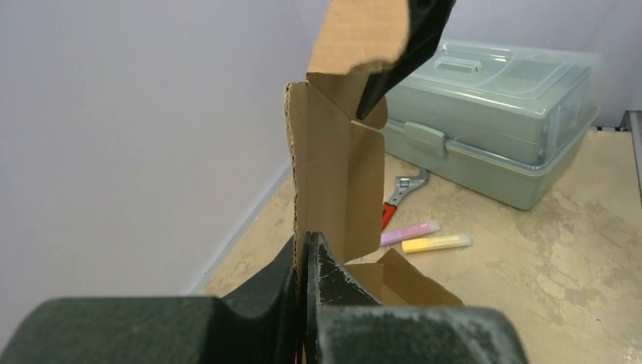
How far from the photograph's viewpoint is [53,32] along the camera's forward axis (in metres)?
0.446

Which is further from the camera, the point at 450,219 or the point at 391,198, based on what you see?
the point at 391,198

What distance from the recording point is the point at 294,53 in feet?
2.885

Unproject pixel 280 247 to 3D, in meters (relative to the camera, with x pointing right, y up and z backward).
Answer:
(-0.096, -0.131, -0.684)

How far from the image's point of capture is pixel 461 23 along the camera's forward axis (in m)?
0.701

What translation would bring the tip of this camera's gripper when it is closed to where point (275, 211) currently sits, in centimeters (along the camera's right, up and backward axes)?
(-11.1, -4.0, -62.3)

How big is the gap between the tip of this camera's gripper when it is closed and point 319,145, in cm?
4.7

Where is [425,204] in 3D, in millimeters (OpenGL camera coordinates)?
(203, -39, -660)

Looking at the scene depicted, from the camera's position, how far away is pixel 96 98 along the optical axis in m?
0.500

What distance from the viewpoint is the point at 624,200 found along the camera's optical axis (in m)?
0.544

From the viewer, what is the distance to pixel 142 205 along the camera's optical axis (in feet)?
1.914

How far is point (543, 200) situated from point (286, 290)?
0.647 meters

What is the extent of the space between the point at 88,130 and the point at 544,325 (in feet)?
2.388

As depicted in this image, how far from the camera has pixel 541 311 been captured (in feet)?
1.508

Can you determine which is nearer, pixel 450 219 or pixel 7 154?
pixel 7 154

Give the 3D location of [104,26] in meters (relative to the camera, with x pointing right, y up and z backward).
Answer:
(-0.341, 0.243, -0.496)

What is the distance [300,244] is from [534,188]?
0.538 meters

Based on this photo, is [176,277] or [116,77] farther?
[176,277]

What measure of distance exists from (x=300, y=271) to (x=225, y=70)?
0.677 m

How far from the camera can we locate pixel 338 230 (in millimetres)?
221

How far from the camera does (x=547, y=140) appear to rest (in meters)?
0.482

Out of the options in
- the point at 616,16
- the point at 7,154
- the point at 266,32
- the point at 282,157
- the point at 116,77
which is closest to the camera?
the point at 7,154

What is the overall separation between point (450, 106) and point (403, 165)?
217 mm

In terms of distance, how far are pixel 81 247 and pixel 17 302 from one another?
98mm

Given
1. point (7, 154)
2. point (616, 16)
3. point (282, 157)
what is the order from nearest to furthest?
point (7, 154) → point (616, 16) → point (282, 157)

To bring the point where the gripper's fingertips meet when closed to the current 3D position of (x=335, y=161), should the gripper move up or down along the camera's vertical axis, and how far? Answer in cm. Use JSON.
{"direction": "up", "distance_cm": 3.8}

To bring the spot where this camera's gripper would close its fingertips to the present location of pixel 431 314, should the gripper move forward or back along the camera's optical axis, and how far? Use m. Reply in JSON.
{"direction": "back", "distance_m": 0.114}
